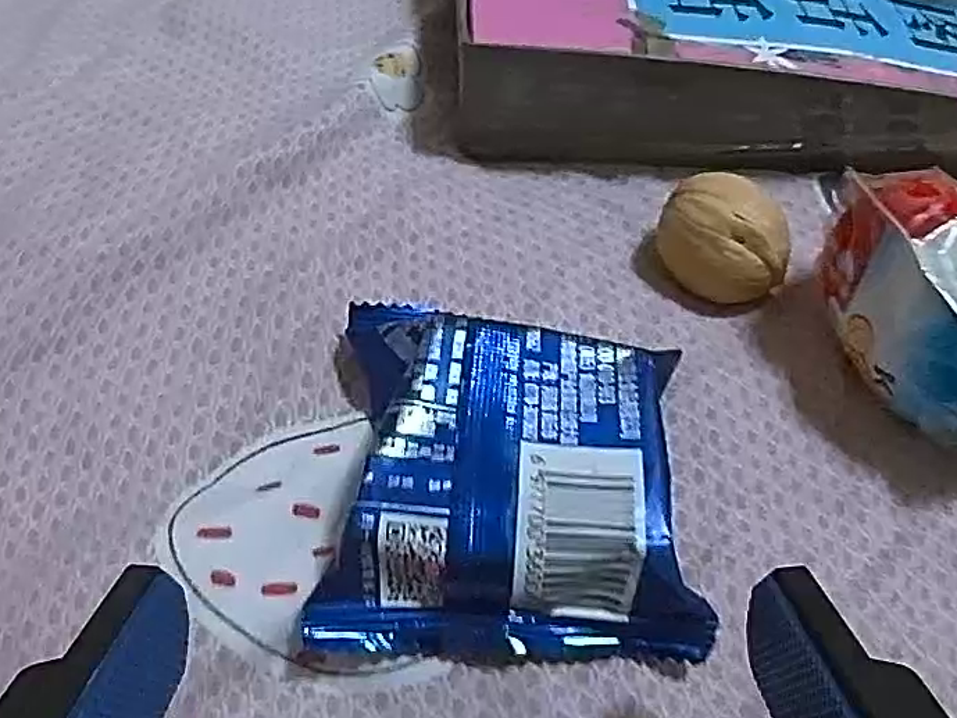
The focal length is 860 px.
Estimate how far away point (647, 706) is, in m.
0.140
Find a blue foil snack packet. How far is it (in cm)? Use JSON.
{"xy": [507, 527], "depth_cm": 14.1}
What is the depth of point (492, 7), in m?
0.279
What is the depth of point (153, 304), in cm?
18.8
